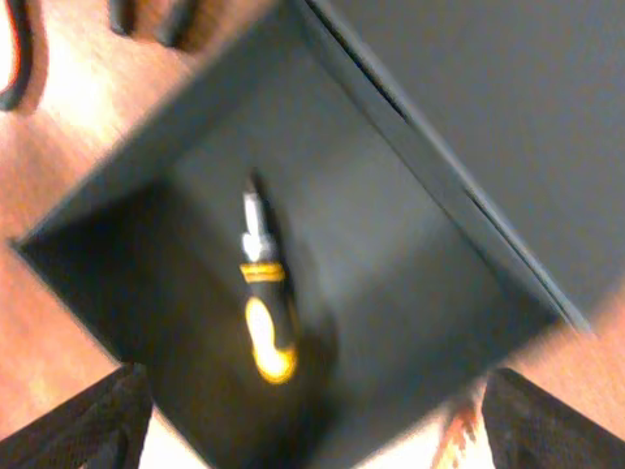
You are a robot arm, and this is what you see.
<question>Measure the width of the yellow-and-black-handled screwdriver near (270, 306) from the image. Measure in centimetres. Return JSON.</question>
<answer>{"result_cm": 2.3}</answer>
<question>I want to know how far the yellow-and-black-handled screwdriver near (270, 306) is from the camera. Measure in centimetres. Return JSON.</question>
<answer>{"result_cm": 24.6}</answer>
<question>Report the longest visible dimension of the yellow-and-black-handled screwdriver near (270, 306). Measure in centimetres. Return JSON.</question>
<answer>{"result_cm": 12.2}</answer>
